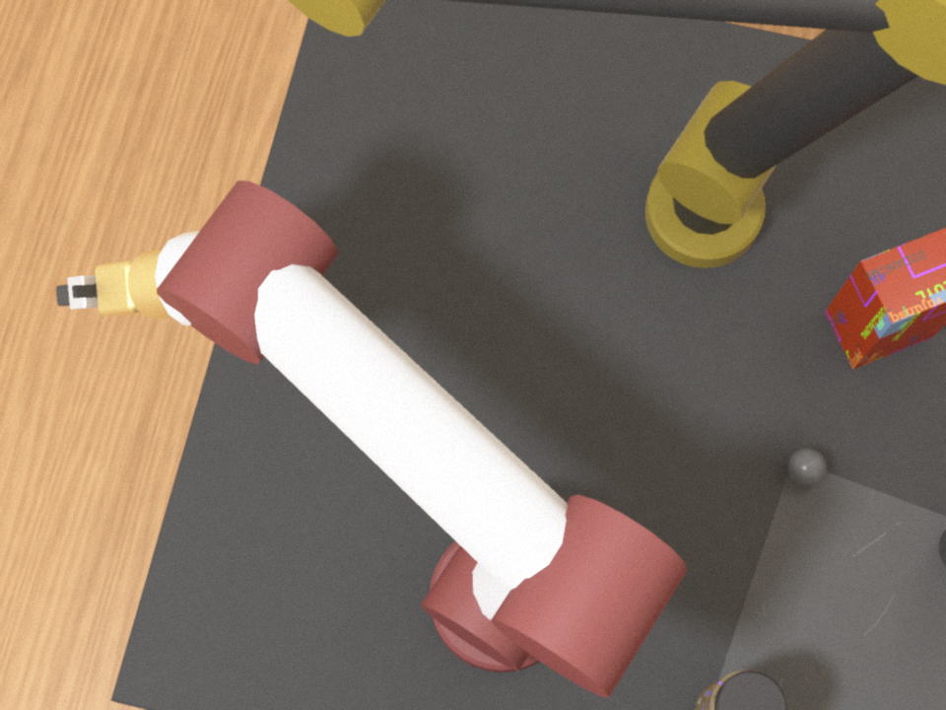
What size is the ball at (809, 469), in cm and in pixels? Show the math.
Physical size: about 3.5 cm
Opposite edges: (793, 453), (819, 479)
Apparent size = sqrt((819 - 793)^2 + (479 - 453)^2) = 37 px
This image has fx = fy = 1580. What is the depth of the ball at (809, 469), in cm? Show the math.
Distance = focal length * physical size / apparent size = 1580 * 3.5 / 37 = 149.5 cm
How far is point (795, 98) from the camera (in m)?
1.286
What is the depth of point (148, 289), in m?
1.378
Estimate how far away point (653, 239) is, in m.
1.657
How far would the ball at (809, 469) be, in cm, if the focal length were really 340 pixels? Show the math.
Distance = focal length * physical size / apparent size = 340 * 3.5 / 37 = 32.2 cm
